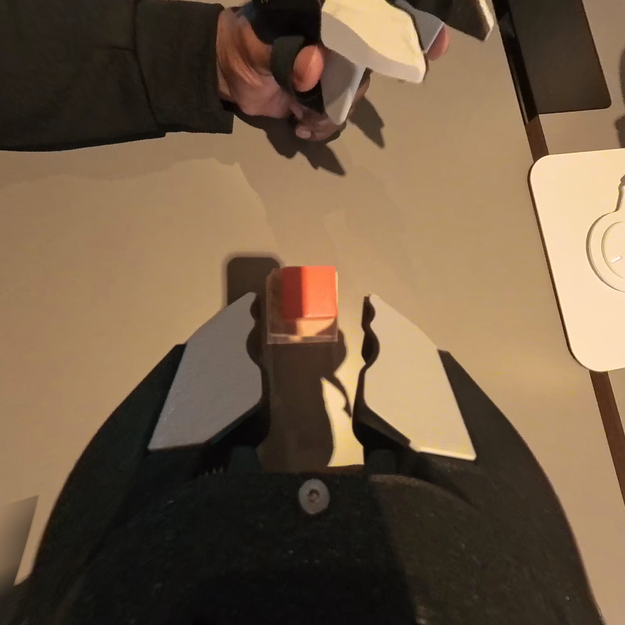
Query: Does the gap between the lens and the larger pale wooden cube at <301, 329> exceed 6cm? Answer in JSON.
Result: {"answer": true}
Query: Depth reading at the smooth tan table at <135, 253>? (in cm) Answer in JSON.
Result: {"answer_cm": 23.0}
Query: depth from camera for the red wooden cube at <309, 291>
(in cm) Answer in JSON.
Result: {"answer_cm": 12.4}
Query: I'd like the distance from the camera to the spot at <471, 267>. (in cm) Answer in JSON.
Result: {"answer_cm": 25.9}
